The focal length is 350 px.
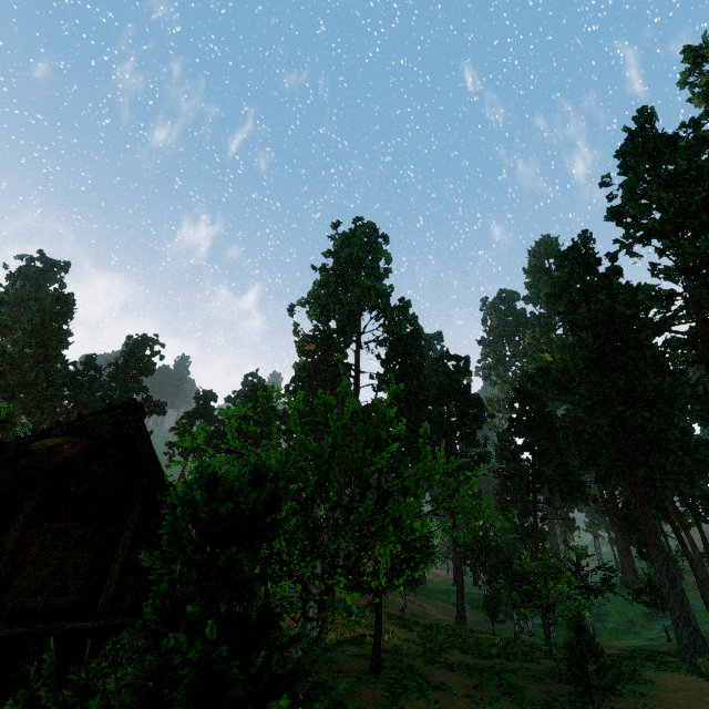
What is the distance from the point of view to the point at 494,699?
602 inches

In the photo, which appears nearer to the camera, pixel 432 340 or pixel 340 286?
pixel 340 286

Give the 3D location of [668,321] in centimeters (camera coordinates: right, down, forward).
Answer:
(2780, -289, 3138)

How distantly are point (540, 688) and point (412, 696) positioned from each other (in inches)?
283

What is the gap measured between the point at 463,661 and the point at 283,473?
23.4 meters

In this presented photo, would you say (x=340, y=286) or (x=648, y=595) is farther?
(x=340, y=286)

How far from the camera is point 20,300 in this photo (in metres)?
57.0

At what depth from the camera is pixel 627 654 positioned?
78.7ft

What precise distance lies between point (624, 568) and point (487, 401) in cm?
3167

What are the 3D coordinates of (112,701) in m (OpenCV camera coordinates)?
(-4.79, 6.87, 7.02)

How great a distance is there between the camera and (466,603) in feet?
144

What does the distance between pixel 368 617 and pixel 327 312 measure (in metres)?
31.6

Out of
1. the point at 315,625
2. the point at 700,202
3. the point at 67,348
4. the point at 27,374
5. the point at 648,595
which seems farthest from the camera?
the point at 67,348

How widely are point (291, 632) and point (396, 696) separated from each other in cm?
1438

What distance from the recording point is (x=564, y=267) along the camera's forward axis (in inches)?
1654

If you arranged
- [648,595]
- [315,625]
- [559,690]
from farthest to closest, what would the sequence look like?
[648,595] > [559,690] > [315,625]

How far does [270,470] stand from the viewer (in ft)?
12.1

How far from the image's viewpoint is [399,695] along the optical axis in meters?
14.9

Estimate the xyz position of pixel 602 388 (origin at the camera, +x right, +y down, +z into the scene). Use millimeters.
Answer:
(20484, 2795, 29328)

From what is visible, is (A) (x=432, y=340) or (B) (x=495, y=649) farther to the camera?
(A) (x=432, y=340)

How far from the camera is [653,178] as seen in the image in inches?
1235

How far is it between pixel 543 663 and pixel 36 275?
3330 inches

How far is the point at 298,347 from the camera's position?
53281 millimetres
